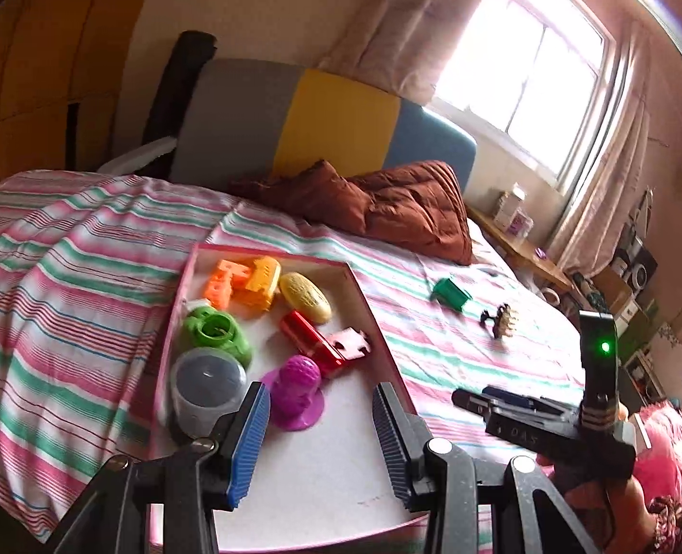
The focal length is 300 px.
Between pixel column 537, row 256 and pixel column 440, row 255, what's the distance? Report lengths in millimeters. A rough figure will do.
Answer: 951 millimetres.
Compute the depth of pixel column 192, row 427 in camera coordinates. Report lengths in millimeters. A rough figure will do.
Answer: 135 millimetres.
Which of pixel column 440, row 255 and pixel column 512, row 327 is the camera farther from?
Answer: Pixel column 440, row 255.
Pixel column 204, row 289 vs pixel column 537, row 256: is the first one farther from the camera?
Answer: No.
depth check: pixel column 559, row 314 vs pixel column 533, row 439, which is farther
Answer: Pixel column 559, row 314.
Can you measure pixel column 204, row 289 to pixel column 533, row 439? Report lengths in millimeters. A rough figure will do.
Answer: 322 millimetres.
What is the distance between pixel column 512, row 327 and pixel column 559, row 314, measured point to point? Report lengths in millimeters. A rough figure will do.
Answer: 484 millimetres.
